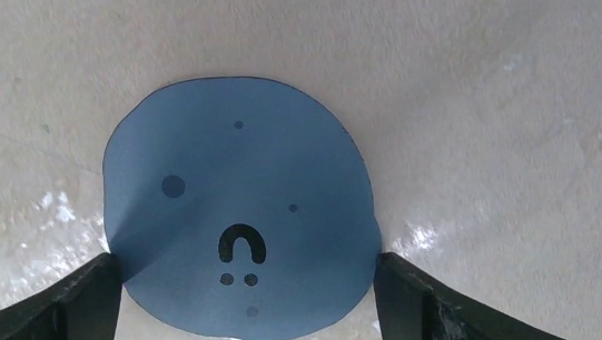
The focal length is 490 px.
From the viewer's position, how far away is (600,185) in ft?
0.505

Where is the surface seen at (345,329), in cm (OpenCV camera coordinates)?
(1.5, 5.3, 15.8)

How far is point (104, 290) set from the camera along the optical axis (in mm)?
119

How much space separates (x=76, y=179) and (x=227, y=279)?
5.5cm

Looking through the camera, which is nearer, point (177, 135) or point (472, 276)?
point (177, 135)

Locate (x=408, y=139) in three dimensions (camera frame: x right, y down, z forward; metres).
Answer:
(0.031, -0.009, 0.146)

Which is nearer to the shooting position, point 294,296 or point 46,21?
point 46,21

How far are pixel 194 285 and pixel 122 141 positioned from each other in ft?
0.160

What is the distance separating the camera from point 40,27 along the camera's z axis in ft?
0.425

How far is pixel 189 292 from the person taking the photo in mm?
147

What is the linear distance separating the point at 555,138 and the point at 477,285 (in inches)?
1.97

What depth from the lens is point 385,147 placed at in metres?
0.146

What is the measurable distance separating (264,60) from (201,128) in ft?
0.084

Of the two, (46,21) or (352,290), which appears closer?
(46,21)

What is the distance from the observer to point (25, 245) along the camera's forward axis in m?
0.142

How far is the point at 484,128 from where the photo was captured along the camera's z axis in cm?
14.7

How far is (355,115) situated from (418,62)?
2.2cm

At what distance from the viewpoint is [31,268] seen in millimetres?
144

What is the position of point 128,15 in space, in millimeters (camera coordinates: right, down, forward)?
(-47, -42, 131)

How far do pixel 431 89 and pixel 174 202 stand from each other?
0.081 metres

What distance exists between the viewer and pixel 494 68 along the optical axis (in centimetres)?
14.3
